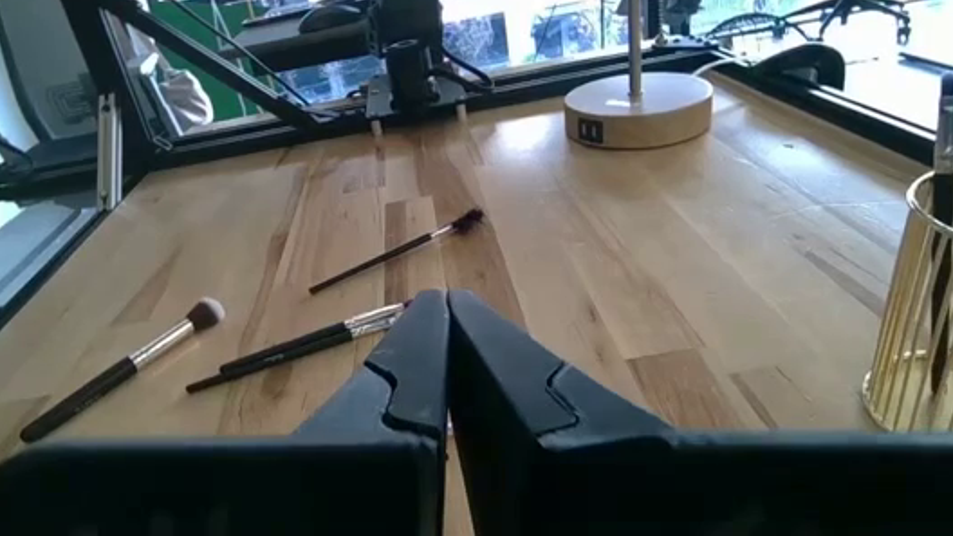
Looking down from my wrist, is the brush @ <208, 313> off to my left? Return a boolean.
True
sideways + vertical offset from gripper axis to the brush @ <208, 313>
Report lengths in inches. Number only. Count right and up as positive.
[-5.6, -6.1]
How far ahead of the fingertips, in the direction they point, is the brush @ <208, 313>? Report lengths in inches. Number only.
10.5
